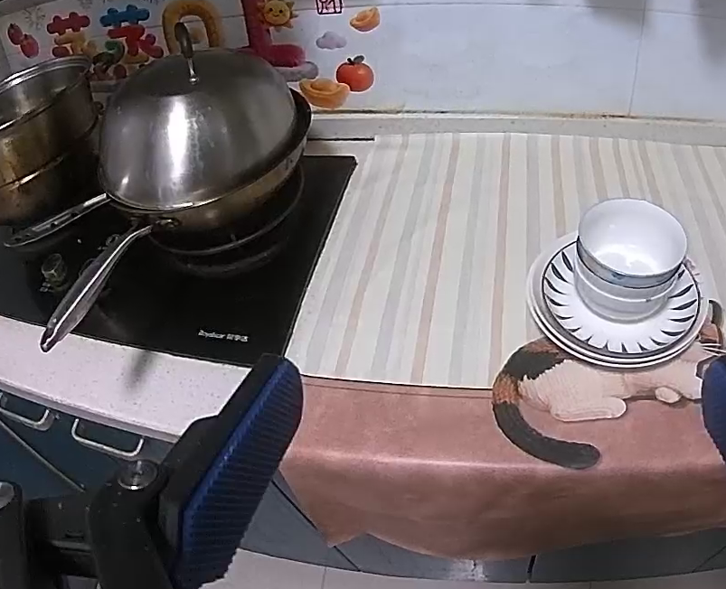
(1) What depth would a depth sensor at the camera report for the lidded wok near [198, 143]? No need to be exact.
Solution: 0.61 m
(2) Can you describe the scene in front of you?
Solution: I'm looking at a kitchen counter with a black cooktop on the left, holding a covered pan and another metal pot. To the right, a striped mat covers the counter, with white bowls stacked on plates. The tiled wall behind has colourful stickers on it.
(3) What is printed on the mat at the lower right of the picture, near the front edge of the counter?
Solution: It is a picture of a cat lying down.
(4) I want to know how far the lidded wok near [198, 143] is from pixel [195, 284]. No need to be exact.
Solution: 0.20 m
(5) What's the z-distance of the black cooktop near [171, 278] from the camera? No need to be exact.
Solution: 0.74 m
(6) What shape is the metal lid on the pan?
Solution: A round dome
